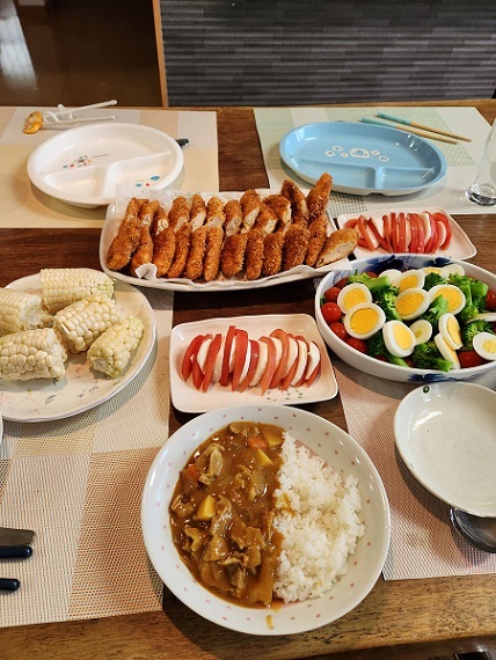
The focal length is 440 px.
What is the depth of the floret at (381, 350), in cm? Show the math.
Opposite edges: (374, 335), (406, 366)
Physical span ≈ 5.1 cm
Apparent span = √((406 - 374)² + (366 - 335)²) = 45 px
Depth = focal length · physical span / apparent span = 440 · 5.1 / 45 = 49.9 cm
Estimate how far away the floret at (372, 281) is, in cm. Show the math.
Opposite edges: (348, 279), (391, 284)
Physical span ≈ 4.9 cm
Apparent span = √((391 - 348)² + (284 - 279)²) = 43 px
Depth = focal length · physical span / apparent span = 440 · 4.9 / 43 = 50.1 cm
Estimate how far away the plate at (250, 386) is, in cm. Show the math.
Opposite edges: (168, 370), (328, 355)
Physical span ≈ 17.0 cm
Apparent span = √((328 - 168)² + (370 - 355)²) = 161 px
Depth = focal length · physical span / apparent span = 440 · 17.0 / 161 = 46.5 cm
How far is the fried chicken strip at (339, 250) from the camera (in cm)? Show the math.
Opposite edges: (316, 266), (355, 230)
Physical span ≈ 7.4 cm
Apparent span = √((355 - 316)² + (266 - 230)²) = 53 px
Depth = focal length · physical span / apparent span = 440 · 7.4 / 53 = 61.4 cm
